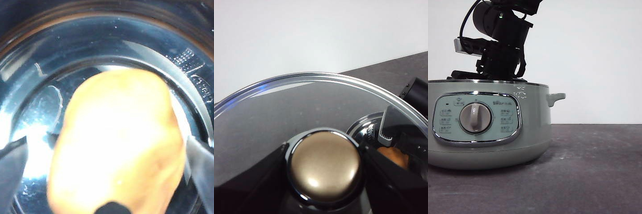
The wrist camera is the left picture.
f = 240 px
The gap between the jaw tips and the orange-brown potato at 118,143 is about 4.2 centimetres.
